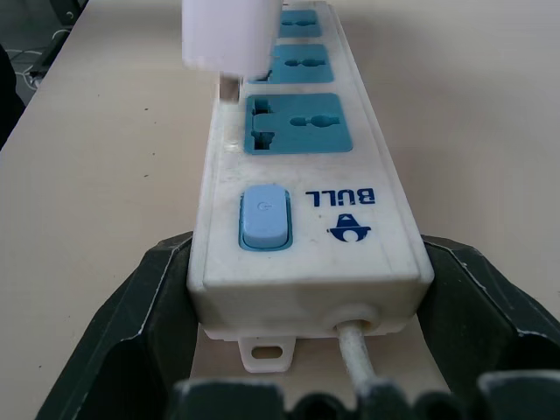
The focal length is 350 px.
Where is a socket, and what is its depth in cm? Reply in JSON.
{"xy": [299, 123], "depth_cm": 10.9}
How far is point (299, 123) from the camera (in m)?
0.109
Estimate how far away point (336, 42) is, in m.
0.143
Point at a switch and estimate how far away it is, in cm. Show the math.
Pixel: (263, 215)
Opposite edges: (240, 217), (290, 217)
Apparent span = 290 - 240 = 50 px
Actual span ≈ 1.2 cm
Depth = focal length × actual span / apparent span = 350 × 1.2 / 50 = 8.4 cm
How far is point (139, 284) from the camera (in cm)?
6.7
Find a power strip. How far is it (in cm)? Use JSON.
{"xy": [301, 188], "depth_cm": 8.8}
